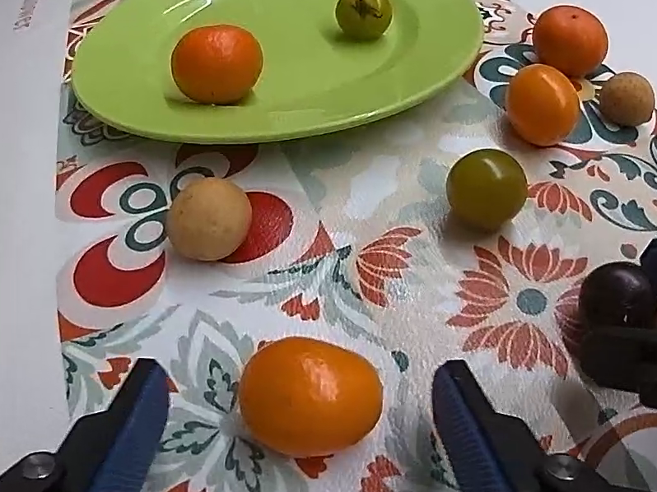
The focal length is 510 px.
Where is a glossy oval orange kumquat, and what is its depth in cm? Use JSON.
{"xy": [310, 396], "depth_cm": 11.2}
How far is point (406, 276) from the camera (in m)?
0.161
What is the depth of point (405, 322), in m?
0.151
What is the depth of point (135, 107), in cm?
20.9
